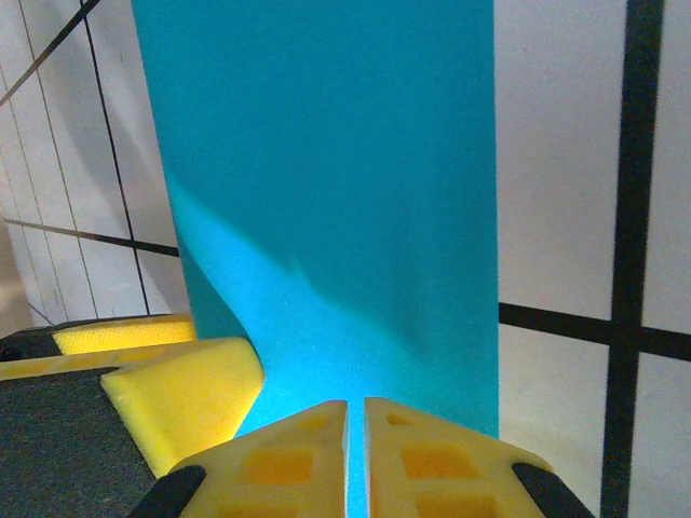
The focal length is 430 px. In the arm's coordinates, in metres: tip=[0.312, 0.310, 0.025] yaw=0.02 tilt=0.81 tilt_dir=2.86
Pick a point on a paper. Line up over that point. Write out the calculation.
Paper: at (324, 162)
Where the gripper would land: (389, 399)
Error right in the image ≈ -0.016 m
Error up in the image ≈ 0.054 m
Image right, in the arm's axes = (cos(yaw), sin(yaw)) = (cos(0.02), sin(0.02)) = (1.000, 0.020)
Image up, in the arm's axes = (-sin(yaw), cos(yaw)) = (-0.020, 1.000)
Move = error right × image right + error up × image up = -0.016 × (1.000, 0.020) + 0.054 × (-0.020, 1.000) = (-0.017, 0.054) m
Goal = tip + move = (0.312, 0.310) + (-0.017, 0.054) = (0.295, 0.364) m
Length of the move = √((-0.017)² + 0.054²) = 0.057 m
Lined up to begin with (within 0.02 m)? 0.057 ≥ 0.02, so no
